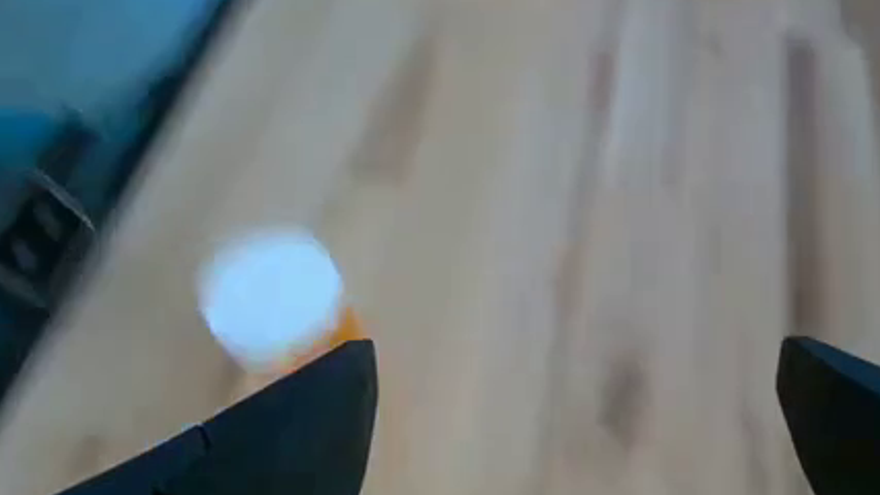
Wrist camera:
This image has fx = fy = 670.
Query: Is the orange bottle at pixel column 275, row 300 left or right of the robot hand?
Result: left
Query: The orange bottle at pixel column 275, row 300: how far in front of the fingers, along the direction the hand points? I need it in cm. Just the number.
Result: 10.8
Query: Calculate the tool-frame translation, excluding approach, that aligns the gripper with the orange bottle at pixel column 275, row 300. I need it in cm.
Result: left by 9.4; down by 3.8
